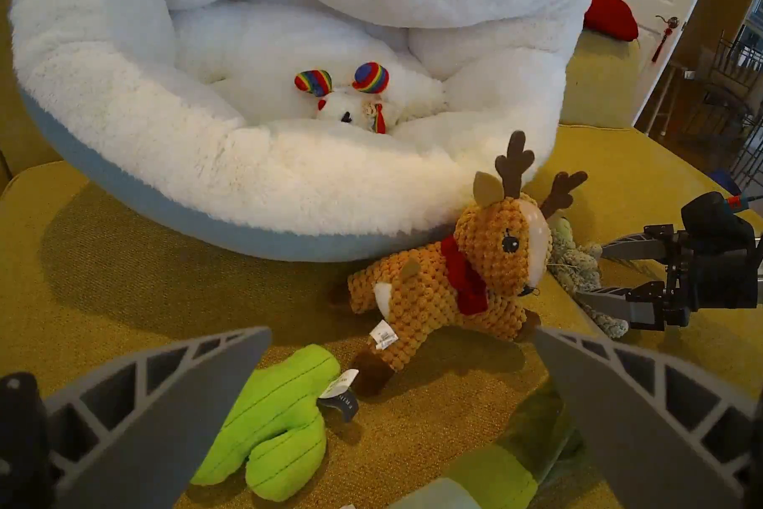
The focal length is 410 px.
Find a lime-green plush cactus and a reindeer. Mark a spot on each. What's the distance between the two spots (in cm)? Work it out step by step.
Lime-green plush cactus: at (273, 433), depth ≈ 21.1 cm
Reindeer: at (467, 280), depth ≈ 27.9 cm
Difference in the image plane ≈ 13.7 cm
Depth difference = 27.9 - 21.1 = 6.8 cm
Total distance = √(difference in the image plane² + depth difference²) = √(13.7² + 6.8²) = 15.3 cm
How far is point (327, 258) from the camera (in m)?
0.294
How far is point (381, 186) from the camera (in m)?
0.286
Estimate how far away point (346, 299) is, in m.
0.326
